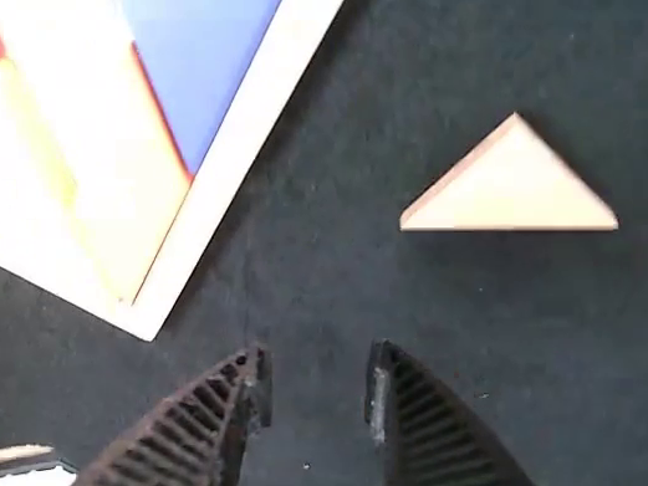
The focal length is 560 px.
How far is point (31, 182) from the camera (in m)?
0.153
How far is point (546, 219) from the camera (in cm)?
13.8
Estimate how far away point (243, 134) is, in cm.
13.1
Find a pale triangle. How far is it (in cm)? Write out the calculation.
Pixel: (511, 187)
Endpoints: (509, 116), (509, 230)
Size in pixels = 230 - 116 = 114 px
Actual size: about 2.8 cm
Distance from the camera = focal length * actual size / size in pixels = 560 * 2.8 / 114 = 13.8 cm
